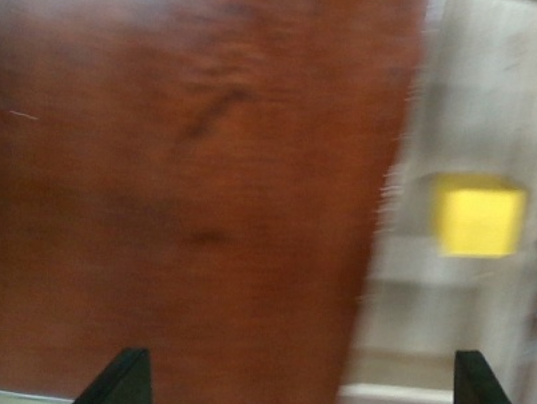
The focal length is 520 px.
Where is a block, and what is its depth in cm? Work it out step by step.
Pixel: (478, 214)
Edges: (478, 173), (478, 258)
Apparent size = 258 - 173 = 85 px
True size ≈ 6.9 cm
Distance from the camera = focal length * true size / apparent size = 520 * 6.9 / 85 = 42.2 cm
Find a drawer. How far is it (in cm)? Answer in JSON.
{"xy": [530, 70], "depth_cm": 40.0}
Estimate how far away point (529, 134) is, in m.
0.404
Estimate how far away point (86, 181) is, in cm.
30.6
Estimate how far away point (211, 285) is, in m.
0.327
